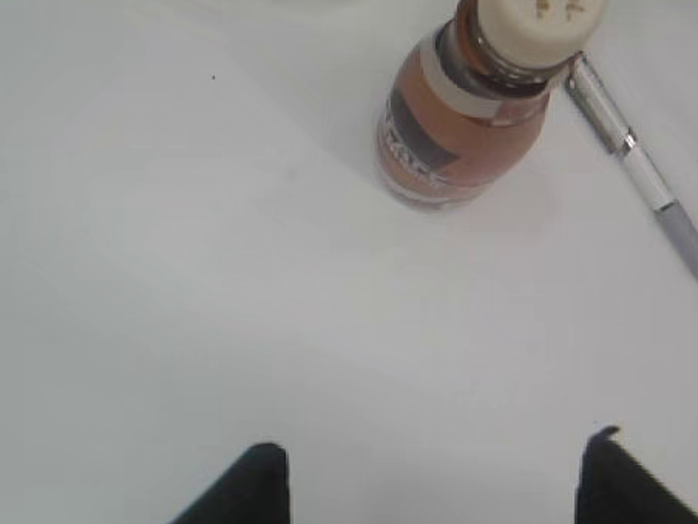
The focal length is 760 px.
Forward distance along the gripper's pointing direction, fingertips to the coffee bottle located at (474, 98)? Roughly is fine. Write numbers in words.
fourteen centimetres
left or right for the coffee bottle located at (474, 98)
right
